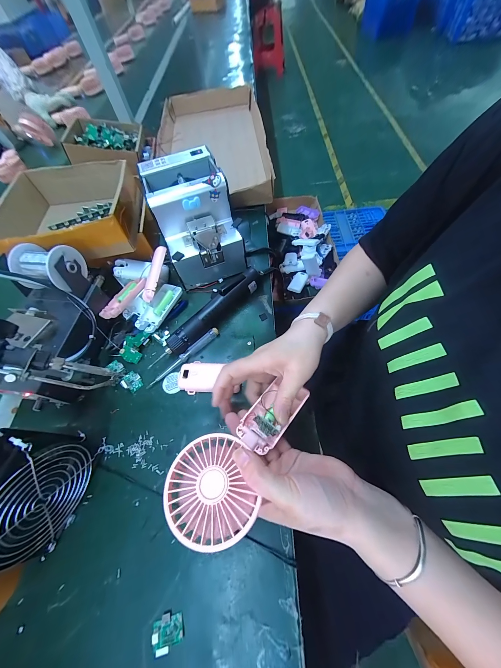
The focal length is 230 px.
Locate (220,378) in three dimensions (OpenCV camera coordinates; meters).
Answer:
(-0.034, 0.051, 0.266)

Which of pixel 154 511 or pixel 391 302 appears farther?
pixel 154 511

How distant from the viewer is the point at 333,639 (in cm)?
35.8

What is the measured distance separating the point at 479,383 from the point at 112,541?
1.346 ft

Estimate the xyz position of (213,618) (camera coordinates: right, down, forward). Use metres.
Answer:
(-0.039, 0.297, 0.243)

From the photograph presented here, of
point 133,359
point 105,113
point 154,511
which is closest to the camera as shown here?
point 154,511

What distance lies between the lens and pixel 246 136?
2.927ft

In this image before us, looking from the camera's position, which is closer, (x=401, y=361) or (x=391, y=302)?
(x=401, y=361)

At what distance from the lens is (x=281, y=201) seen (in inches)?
38.30

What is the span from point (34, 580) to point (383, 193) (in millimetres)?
2181

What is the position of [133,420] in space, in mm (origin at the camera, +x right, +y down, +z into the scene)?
(-172, 127, 342)

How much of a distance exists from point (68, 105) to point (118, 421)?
3.749 ft

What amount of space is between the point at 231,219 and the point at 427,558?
47.5cm

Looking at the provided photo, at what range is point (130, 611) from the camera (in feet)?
0.812

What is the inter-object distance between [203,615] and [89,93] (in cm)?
154.3

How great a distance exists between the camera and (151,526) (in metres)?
0.281

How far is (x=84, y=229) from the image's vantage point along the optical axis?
34.7 centimetres

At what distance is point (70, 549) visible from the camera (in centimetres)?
27.9

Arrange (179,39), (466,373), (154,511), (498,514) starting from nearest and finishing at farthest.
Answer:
1. (498,514)
2. (466,373)
3. (154,511)
4. (179,39)

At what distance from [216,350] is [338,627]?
479mm

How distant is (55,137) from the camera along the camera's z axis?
2.448 feet

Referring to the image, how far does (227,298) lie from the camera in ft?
1.275

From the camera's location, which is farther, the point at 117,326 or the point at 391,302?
the point at 117,326
